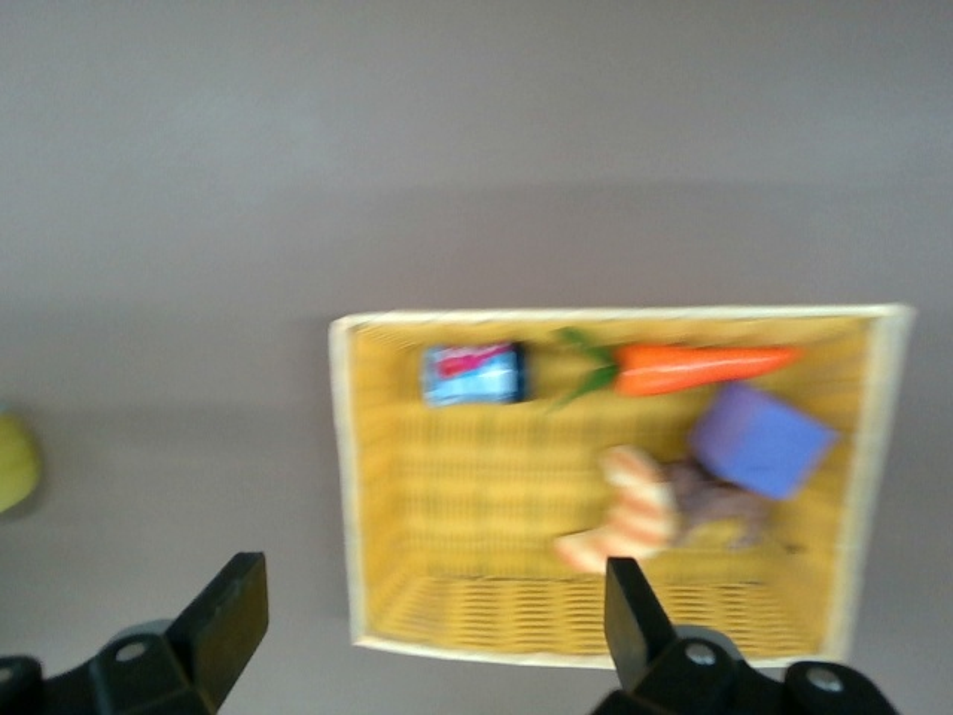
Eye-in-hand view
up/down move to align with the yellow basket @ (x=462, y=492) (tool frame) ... Down: 0.093 m.
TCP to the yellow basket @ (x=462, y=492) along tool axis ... 0.326 m.
